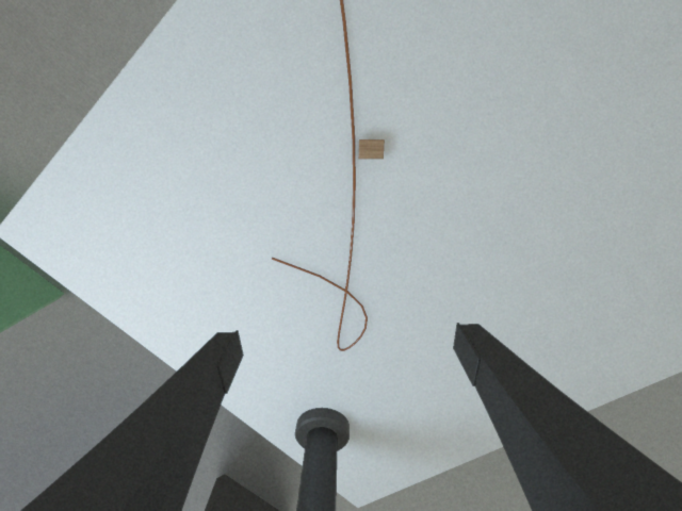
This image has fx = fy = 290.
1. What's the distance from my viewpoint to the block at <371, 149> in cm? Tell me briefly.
The camera is 29.5 cm from the block at <371, 149>.
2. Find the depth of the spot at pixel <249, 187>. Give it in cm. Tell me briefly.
Estimated at 32.8 cm.
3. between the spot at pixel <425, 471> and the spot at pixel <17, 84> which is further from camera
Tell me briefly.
That would be the spot at pixel <17, 84>.
